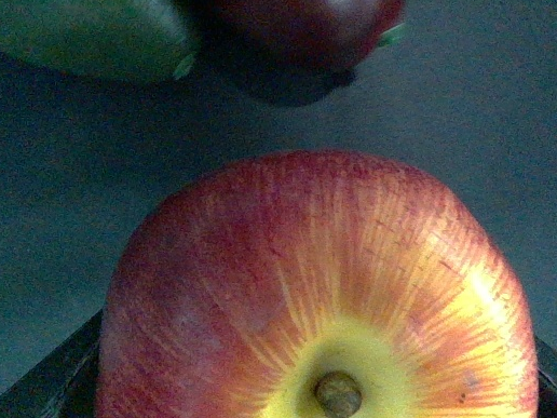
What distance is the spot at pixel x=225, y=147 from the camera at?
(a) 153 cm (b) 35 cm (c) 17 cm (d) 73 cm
(c) 17 cm
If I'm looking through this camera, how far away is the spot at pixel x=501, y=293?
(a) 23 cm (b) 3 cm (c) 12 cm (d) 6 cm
(d) 6 cm
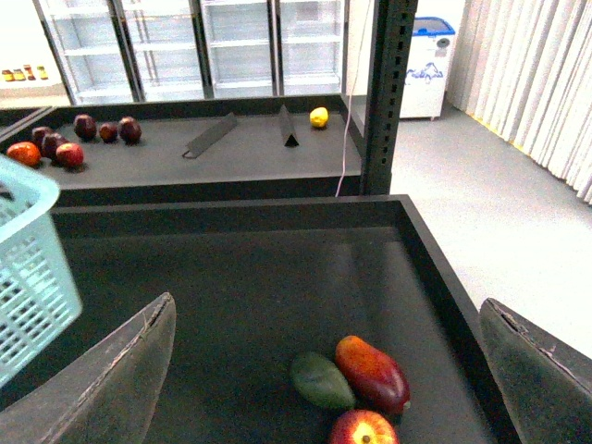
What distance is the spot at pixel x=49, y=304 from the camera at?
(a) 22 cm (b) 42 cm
(b) 42 cm
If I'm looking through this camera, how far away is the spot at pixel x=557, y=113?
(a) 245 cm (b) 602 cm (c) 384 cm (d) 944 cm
(a) 245 cm
